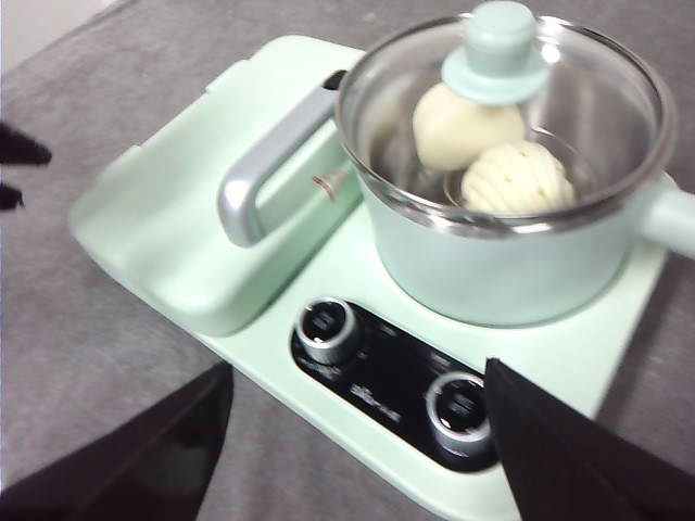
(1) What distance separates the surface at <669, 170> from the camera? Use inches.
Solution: 15.2 inches
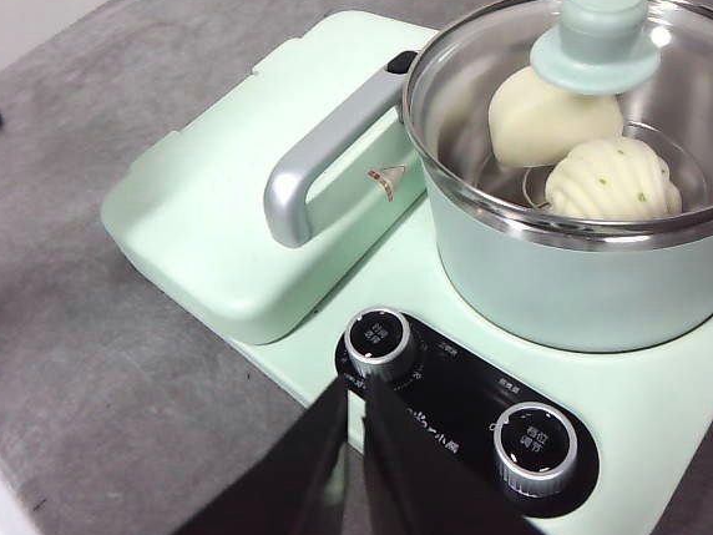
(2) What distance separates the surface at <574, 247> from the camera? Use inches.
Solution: 8.3 inches
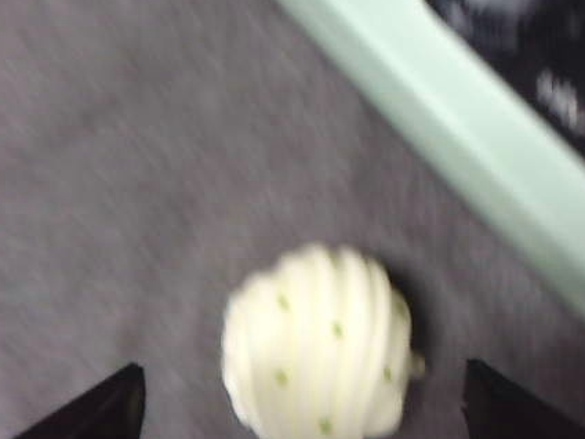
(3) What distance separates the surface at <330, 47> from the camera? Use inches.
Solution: 7.1 inches
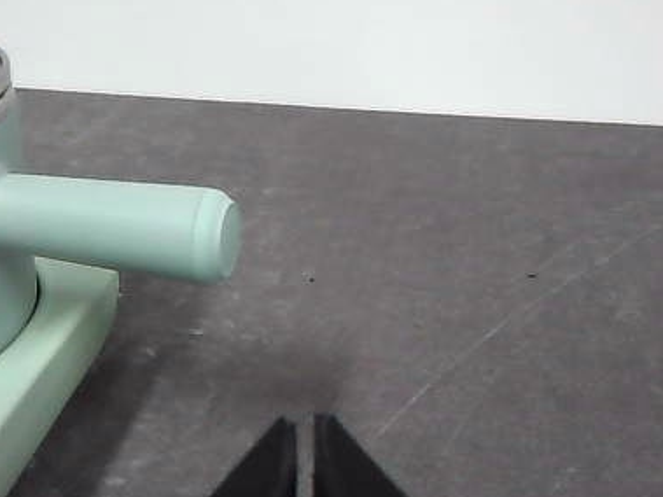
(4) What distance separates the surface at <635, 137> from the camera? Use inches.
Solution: 26.9 inches
